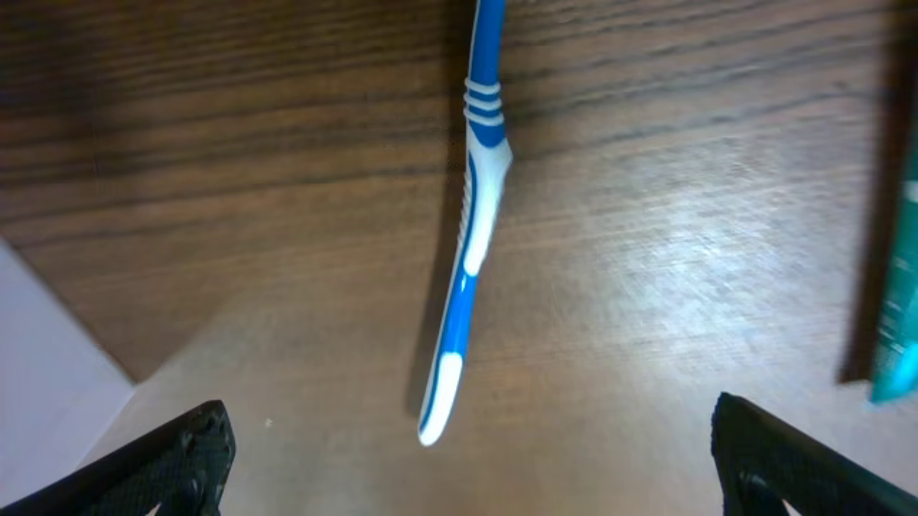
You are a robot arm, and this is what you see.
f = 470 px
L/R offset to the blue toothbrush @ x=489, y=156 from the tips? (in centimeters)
right: 0.8 cm
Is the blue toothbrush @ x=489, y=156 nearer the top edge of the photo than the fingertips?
yes
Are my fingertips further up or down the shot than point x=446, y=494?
up
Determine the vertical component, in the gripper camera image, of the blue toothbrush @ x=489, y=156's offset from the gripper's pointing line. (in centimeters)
up: 4.6 cm
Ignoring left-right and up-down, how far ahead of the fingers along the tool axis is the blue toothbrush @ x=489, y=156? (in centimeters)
4.0 cm
